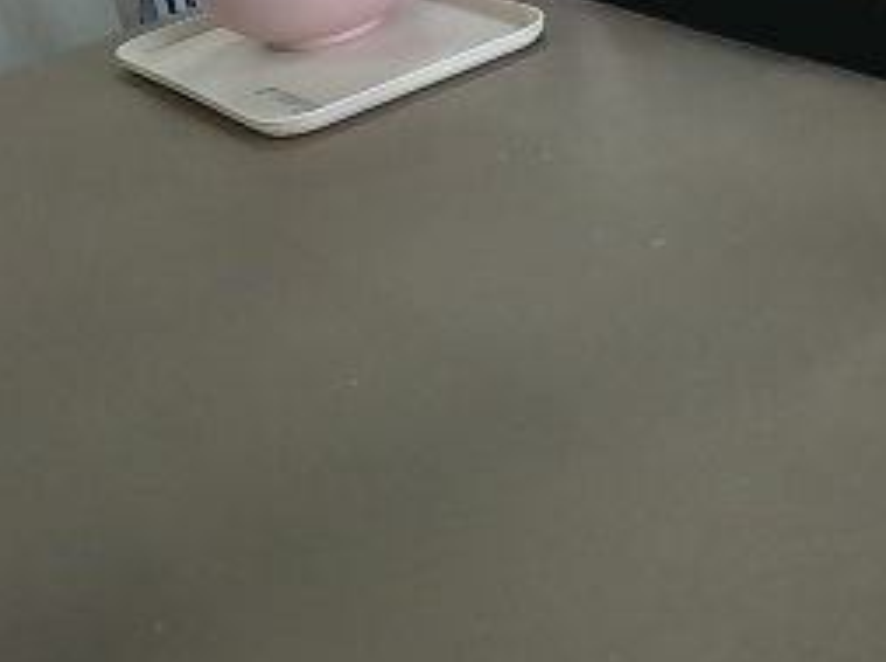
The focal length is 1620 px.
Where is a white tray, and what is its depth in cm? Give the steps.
Location: (439, 29)
Edges: (167, 86), (541, 29)
Apparent size = sqrt((541 - 167)^2 + (86 - 29)^2) = 378 px
True size ≈ 26.5 cm
Distance = focal length * true size / apparent size = 1620 * 26.5 / 378 = 113.6 cm
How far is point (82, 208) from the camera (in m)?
0.976
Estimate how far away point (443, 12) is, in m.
1.170
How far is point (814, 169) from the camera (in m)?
0.823
